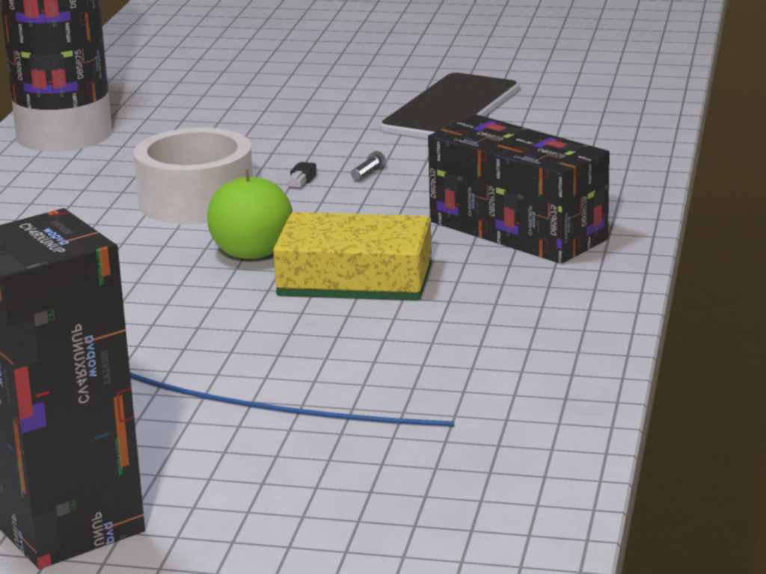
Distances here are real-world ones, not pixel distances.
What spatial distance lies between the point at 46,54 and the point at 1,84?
2.559 m

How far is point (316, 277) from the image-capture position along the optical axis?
1.534 meters

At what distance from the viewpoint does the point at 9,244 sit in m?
1.168

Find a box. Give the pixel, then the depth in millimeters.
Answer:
(519,187), 1584 millimeters

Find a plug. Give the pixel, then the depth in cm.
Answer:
(301,174), 174.6 cm

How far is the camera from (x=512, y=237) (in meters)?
1.607

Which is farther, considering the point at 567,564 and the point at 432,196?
the point at 432,196

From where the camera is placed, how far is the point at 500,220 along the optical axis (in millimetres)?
1611

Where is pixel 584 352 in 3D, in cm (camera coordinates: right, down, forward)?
(14.3, 4.6, 144.5)

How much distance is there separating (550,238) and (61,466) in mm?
520

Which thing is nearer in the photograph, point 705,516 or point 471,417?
point 471,417

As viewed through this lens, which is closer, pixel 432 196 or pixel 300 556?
pixel 300 556

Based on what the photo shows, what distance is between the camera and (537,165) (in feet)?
5.135

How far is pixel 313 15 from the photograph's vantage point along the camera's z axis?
7.170 ft

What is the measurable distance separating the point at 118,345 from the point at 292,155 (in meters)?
0.648

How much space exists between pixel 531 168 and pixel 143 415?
37.9 cm

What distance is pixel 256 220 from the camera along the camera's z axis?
1.574 metres

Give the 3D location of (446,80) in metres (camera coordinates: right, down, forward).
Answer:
(0.062, -0.199, 1.956)

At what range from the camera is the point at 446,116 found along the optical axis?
1865 mm
